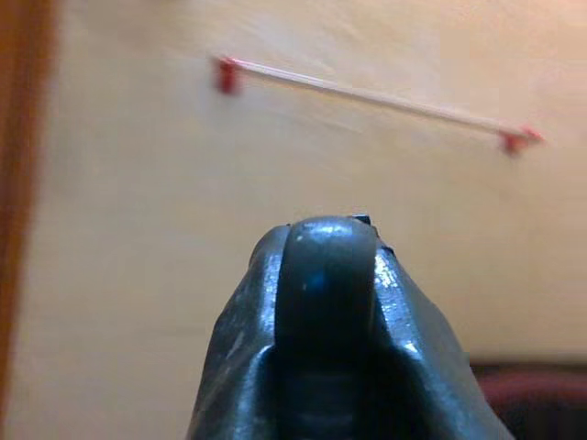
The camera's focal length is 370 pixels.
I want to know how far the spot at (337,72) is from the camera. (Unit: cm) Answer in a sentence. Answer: From where the picture was taken, the spot at (337,72) is about 66.9 cm away.
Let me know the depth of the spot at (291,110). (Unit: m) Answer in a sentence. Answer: Measured from the camera, the spot at (291,110) is 0.643 m away.
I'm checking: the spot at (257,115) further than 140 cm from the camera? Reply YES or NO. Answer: NO
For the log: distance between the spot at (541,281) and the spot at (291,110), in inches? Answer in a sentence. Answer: The vector from the spot at (541,281) to the spot at (291,110) has a length of 25.7 in.
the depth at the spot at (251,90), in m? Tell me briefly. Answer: The depth of the spot at (251,90) is 0.623 m.
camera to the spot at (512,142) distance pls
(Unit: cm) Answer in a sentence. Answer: Looking through the camera, the spot at (512,142) is about 78.5 cm away.
